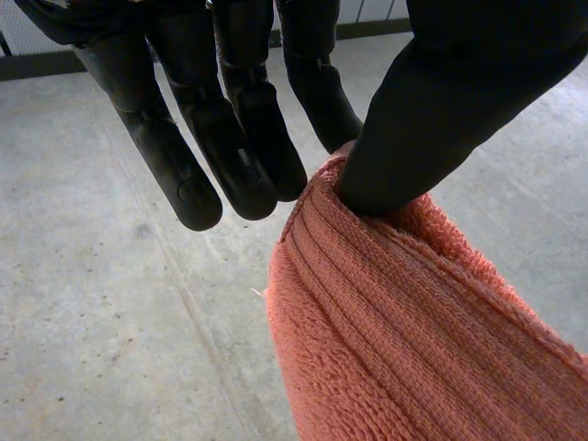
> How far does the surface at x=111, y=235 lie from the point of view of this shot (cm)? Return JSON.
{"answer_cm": 86.9}
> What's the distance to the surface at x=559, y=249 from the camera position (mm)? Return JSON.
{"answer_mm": 1102}
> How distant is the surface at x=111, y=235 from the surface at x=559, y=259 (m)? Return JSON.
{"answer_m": 1.261}
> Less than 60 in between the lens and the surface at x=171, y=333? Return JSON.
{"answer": true}
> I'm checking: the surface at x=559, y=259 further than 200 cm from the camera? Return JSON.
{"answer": false}
